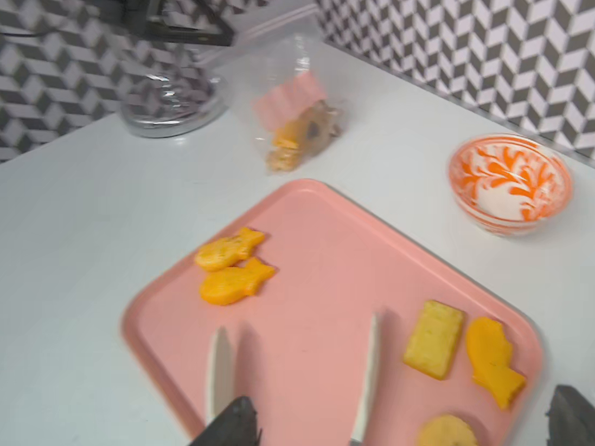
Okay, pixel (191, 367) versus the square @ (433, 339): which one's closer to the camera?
square @ (433, 339)

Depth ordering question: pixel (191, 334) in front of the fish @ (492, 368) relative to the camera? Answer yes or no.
no

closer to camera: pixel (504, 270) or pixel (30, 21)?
pixel (504, 270)

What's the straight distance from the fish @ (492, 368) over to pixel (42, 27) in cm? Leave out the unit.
67.9

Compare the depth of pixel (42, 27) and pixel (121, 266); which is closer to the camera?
pixel (121, 266)

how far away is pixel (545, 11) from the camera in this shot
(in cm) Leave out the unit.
33.7

